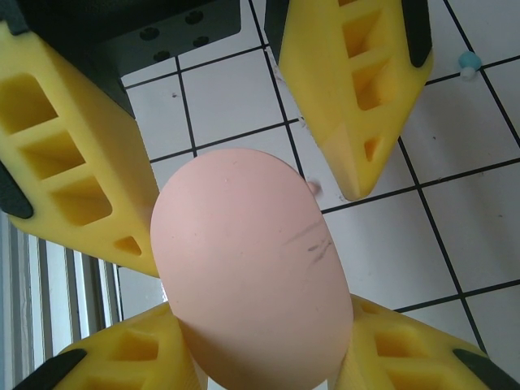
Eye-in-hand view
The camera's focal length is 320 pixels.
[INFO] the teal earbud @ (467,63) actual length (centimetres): 2.7
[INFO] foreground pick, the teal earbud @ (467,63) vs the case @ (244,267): case
